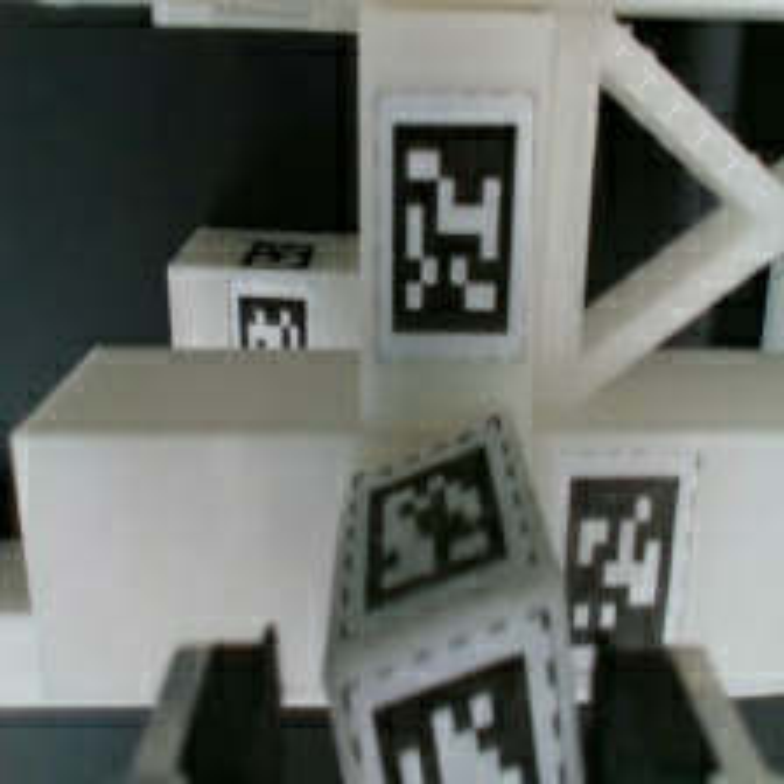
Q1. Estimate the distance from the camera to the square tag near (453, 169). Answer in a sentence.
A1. The depth is 3.5 inches.

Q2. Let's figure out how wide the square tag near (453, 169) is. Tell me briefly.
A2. Just about 1.0 inches.

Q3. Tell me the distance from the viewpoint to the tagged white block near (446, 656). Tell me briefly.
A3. Depth: 2.7 inches.

